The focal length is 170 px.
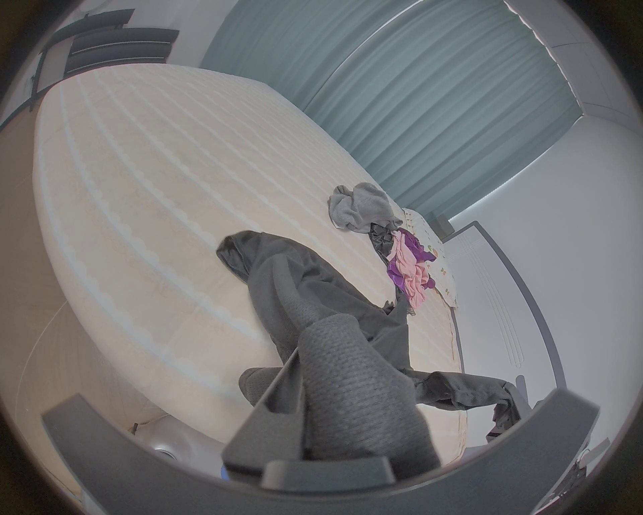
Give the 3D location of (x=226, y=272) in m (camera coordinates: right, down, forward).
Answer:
(-0.131, 0.021, 0.221)

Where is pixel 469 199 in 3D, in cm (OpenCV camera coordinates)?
(142.2, -55.0, 129.8)

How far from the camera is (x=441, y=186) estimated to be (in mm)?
1336

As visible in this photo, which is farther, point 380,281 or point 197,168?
point 380,281

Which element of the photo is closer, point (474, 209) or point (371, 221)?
point (371, 221)

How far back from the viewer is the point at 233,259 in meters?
0.231

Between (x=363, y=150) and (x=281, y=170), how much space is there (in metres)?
1.274

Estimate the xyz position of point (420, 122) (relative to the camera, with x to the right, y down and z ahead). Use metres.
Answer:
(0.815, -1.097, 1.070)

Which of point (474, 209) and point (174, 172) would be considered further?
point (474, 209)

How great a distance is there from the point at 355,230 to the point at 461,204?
61.66 inches

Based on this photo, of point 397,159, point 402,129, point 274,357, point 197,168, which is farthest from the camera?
point 397,159

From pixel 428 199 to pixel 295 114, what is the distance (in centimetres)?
136.4

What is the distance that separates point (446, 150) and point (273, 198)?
159.9cm

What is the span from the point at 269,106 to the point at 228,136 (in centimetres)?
55.6

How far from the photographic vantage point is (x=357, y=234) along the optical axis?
1.747 ft

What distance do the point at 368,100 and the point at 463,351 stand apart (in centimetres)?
183.0

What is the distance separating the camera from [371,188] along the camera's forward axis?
0.496 m

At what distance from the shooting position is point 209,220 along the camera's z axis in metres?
0.236

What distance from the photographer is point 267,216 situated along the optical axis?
0.320m

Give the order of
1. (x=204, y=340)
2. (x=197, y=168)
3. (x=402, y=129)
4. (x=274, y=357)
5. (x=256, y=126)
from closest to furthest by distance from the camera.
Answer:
(x=204, y=340) < (x=274, y=357) < (x=197, y=168) < (x=256, y=126) < (x=402, y=129)

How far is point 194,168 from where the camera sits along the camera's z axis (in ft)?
0.840

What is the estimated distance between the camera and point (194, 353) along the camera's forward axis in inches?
5.87

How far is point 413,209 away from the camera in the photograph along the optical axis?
1575mm
